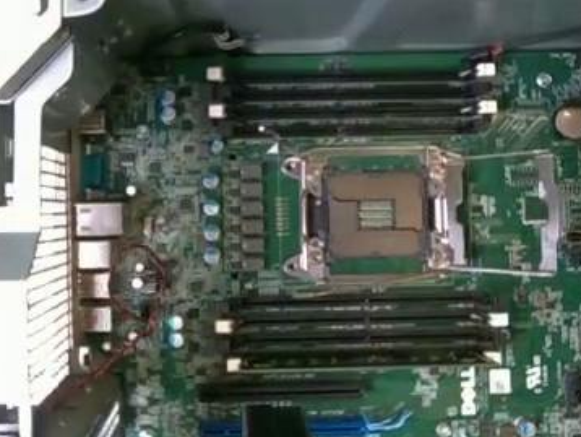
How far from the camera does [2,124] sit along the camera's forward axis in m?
0.214

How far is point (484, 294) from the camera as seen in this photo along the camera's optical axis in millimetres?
362

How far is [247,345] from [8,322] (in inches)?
6.62

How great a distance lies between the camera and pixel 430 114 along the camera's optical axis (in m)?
0.365

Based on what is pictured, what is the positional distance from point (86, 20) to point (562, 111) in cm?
26.9

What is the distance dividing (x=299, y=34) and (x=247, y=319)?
0.505ft

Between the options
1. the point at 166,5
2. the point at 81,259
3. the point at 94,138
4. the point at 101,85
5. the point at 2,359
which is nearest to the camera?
the point at 2,359

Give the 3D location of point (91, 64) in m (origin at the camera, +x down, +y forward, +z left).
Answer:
(-0.064, 0.257, 0.083)

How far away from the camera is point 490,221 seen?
37.1 cm

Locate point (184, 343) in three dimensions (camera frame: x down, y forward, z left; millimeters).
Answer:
(69, 354, 59)

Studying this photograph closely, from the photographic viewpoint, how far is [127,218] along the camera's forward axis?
0.336m

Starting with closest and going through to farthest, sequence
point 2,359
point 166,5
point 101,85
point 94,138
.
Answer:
point 2,359, point 166,5, point 101,85, point 94,138

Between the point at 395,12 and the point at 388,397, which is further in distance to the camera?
the point at 388,397

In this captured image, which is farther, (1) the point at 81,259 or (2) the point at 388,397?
(2) the point at 388,397

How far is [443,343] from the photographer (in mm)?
364

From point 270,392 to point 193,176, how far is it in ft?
0.415

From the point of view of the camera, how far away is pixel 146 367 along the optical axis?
35.4 cm

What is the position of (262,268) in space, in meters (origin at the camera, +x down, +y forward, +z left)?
(0.027, 0.353, 0.016)

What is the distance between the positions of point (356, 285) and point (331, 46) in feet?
0.434

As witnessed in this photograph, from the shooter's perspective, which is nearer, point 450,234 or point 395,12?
point 395,12

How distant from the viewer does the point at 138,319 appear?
1.151 ft

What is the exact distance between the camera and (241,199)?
35.5 centimetres

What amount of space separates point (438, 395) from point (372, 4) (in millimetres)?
220
